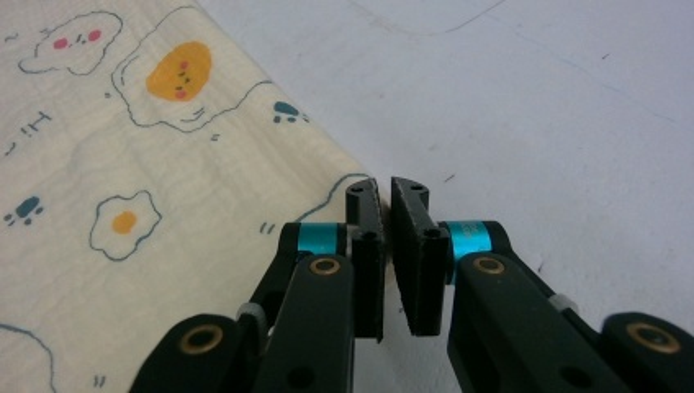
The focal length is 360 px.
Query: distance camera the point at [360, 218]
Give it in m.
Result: 0.085 m
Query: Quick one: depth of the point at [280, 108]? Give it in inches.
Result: 6.3 in
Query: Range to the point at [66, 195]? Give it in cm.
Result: 15.6 cm
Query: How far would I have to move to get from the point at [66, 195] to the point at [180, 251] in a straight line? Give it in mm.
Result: 68 mm
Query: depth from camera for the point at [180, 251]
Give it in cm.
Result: 13.4 cm
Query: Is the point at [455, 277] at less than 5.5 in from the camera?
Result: yes
